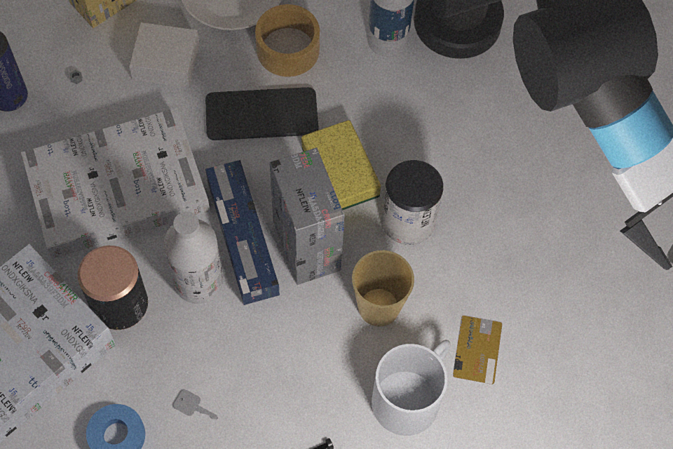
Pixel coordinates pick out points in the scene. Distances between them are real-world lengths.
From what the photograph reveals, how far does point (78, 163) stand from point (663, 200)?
78.6cm

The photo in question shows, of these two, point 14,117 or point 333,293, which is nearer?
point 333,293

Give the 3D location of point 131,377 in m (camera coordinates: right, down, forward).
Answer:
(-0.260, 0.195, 1.524)

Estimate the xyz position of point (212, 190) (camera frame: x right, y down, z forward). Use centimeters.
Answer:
(-16.6, -4.5, 159.8)

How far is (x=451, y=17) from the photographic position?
1.694 metres

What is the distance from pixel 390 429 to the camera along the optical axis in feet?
4.889

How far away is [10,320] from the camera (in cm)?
148.6

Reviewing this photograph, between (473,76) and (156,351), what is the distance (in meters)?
0.599

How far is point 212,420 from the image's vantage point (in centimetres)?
150.3

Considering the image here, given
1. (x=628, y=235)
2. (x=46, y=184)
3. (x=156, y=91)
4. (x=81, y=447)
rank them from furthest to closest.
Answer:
(x=156, y=91) → (x=46, y=184) → (x=81, y=447) → (x=628, y=235)

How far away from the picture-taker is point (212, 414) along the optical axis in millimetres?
1503

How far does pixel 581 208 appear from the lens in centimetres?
164.0

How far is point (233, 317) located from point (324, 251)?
15.5 cm

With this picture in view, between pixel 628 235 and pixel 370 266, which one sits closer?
pixel 628 235

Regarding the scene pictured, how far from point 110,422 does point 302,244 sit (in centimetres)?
32.6

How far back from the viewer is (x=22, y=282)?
1508 mm

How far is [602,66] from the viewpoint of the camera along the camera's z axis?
1138 millimetres
